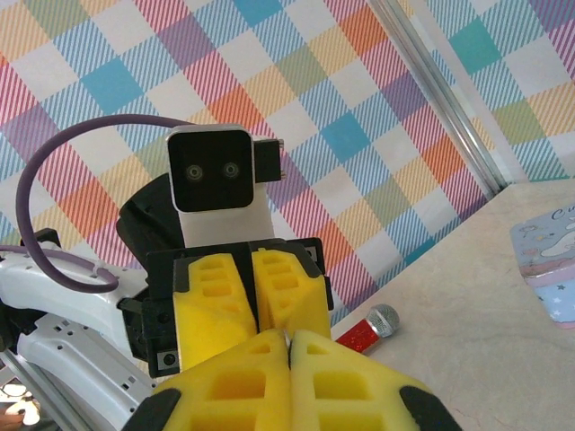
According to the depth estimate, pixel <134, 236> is 26 centimeters from the camera.
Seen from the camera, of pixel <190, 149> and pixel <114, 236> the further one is pixel <114, 236>.
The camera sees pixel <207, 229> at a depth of 19 centimeters.
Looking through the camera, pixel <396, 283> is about 70 centimeters away.
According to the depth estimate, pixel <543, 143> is 69 centimeters from the camera.
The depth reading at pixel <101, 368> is 40 centimeters.
